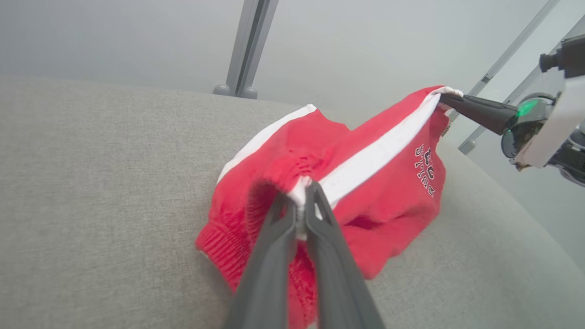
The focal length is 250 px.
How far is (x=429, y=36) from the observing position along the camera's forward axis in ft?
2.476

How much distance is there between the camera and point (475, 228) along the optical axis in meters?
0.345

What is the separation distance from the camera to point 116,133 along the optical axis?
21.4cm

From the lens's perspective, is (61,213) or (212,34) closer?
(61,213)

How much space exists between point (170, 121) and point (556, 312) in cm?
52.9

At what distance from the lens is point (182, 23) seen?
19.31 inches

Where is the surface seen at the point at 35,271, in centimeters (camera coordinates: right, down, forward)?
(-13.0, 5.4, 12.2)

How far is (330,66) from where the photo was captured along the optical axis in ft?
2.294

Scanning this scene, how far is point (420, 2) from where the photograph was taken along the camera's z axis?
2.163 ft

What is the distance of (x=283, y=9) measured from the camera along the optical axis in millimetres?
550

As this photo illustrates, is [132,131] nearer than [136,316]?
No

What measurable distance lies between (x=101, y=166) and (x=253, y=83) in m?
0.515

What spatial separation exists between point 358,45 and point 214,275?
2.321ft

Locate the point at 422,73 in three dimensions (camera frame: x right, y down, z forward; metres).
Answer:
(0.469, -0.328, 0.864)

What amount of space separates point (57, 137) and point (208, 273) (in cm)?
15.5

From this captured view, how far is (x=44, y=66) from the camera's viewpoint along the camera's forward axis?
44.2 centimetres

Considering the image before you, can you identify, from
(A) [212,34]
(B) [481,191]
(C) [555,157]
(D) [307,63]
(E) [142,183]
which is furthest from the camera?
(D) [307,63]

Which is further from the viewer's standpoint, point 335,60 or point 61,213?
point 335,60

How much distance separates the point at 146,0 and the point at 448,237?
0.612 meters

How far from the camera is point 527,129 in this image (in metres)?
0.219

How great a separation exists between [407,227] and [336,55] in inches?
22.80

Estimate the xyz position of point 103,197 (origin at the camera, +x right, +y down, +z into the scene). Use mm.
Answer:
(-124, 21, 165)

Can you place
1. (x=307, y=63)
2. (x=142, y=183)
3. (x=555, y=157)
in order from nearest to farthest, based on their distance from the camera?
(x=142, y=183) < (x=555, y=157) < (x=307, y=63)
